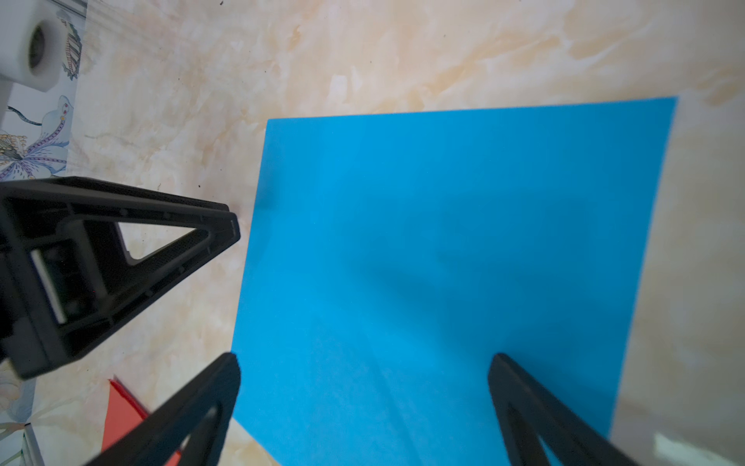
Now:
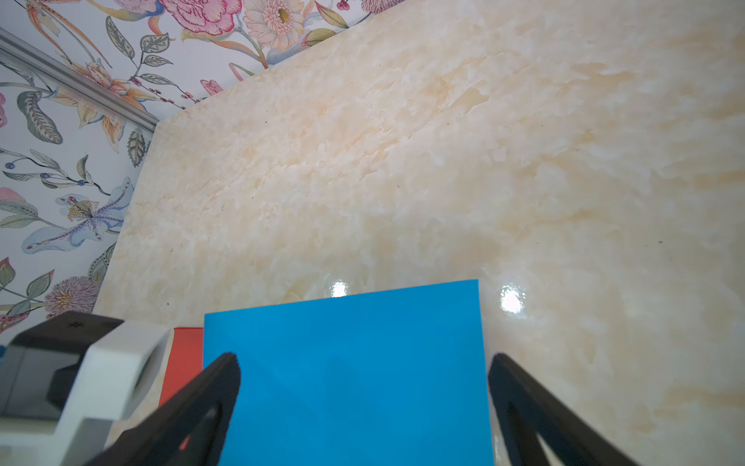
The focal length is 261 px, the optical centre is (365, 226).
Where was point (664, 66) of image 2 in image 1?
out of view
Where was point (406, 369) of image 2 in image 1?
out of view
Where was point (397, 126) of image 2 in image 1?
out of view
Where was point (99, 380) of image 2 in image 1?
moved
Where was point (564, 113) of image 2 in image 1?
out of view
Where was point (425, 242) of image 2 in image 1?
out of view
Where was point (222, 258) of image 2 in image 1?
hidden
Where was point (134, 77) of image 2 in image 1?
out of view
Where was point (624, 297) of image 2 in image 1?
out of view
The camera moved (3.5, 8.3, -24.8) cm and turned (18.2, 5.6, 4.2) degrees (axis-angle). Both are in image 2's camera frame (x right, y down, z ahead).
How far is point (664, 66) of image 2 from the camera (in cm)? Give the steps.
Same point in image 1: out of view, so can't triangulate
Depth ~ 23.7 cm
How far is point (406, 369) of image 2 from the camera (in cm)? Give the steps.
Same point in image 1: out of view, so can't triangulate
Depth ~ 16.9 cm
